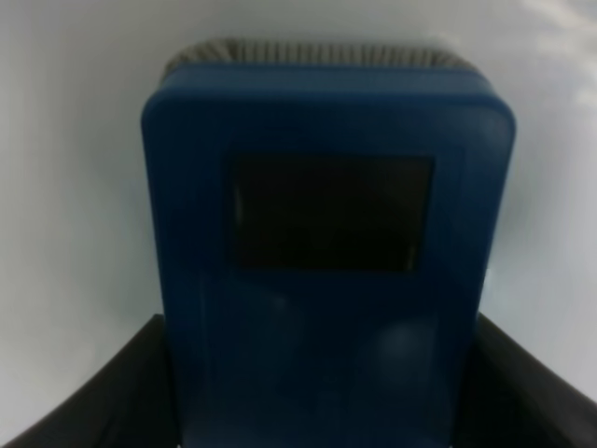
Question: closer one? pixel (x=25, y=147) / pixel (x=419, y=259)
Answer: Pixel (x=419, y=259), by the look of it.

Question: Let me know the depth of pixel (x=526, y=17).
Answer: 0.099 m.

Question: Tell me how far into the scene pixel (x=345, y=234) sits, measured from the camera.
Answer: Pixel (x=345, y=234) sits about 0.091 m away.

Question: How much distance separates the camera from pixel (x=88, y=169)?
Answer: Depth: 0.117 m.

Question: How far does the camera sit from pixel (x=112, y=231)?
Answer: It's about 0.123 m away.

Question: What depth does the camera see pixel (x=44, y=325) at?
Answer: Somewhere near 0.135 m.

